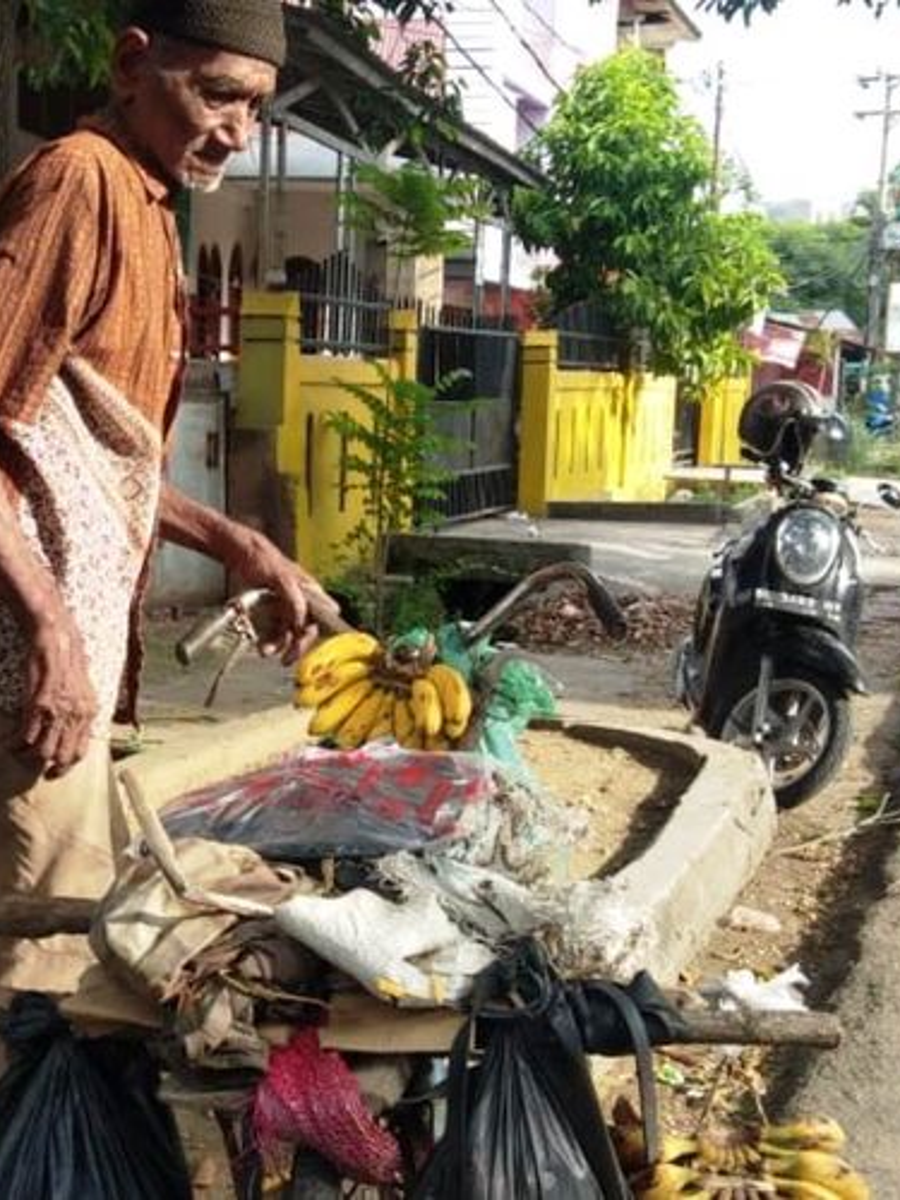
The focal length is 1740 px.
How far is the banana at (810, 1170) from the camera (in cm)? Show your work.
Edge pixels: (769, 1159), (862, 1180)
Actual size ~ 12.5 cm
Apparent size = sqrt((862 - 769)**2 + (1180 - 1159)**2) = 95 px
Distance from the camera = focal length * actual size / apparent size = 1740 * 12.5 / 95 = 228.9 cm
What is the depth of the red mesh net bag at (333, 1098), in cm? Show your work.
Edge pixels: (292, 1032), (397, 1183)
Actual size ~ 20.9 cm
Apparent size = sqrt((397 - 292)**2 + (1183 - 1032)**2) = 184 px
Distance from the camera = focal length * actual size / apparent size = 1740 * 20.9 / 184 = 197.6 cm
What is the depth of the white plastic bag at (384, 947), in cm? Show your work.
Edge pixels: (298, 894), (455, 1007)
Actual size ~ 22.1 cm
Apparent size = sqrt((455 - 298)**2 + (1007 - 894)**2) = 193 px
Distance from the camera = focal length * actual size / apparent size = 1740 * 22.1 / 193 = 199.2 cm
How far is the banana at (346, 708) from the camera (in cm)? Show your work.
Edge pixels: (309, 718), (376, 692)
Actual size ~ 14.1 cm
Apparent size = sqrt((376 - 309)**2 + (718 - 692)**2) = 72 px
Distance from the camera = focal length * actual size / apparent size = 1740 * 14.1 / 72 = 340.8 cm
